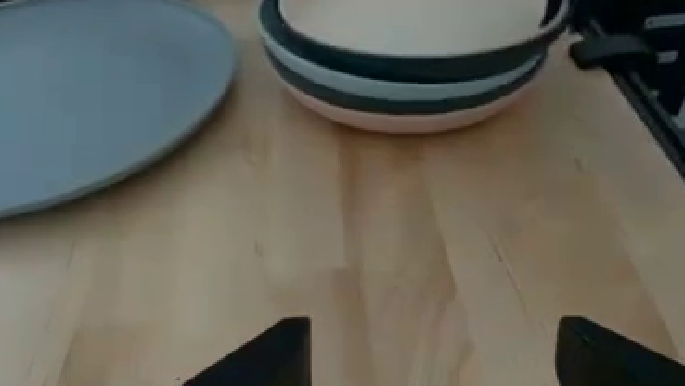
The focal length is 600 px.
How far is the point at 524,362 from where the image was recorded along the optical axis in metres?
0.260

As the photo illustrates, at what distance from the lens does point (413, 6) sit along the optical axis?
47.9cm

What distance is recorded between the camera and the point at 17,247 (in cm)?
34.1

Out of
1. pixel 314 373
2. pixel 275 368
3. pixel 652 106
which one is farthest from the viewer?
pixel 652 106

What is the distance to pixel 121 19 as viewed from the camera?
20.39 inches

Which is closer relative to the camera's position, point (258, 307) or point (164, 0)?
point (258, 307)

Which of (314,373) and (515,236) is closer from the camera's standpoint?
(314,373)

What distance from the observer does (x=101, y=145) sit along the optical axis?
0.395 m

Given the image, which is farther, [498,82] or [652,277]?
[498,82]

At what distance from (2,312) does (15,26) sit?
0.296 meters

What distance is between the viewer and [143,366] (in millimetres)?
277

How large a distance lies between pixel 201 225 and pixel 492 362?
17.7cm

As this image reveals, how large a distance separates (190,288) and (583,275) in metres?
0.201

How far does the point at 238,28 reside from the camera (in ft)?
1.681

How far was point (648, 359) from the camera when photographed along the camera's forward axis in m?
0.082

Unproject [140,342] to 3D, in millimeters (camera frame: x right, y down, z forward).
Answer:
(-95, 71, 287)

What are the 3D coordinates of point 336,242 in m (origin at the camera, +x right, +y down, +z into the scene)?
(-0.002, 0.027, 0.326)

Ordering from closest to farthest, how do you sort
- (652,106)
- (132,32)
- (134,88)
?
1. (652,106)
2. (134,88)
3. (132,32)

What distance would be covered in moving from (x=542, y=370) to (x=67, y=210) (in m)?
0.278

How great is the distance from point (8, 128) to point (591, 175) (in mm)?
375

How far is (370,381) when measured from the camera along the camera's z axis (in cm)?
26.1

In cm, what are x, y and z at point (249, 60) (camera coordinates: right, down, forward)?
(-6.9, -10.0, 47.7)

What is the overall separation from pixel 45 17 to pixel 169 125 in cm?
20.1
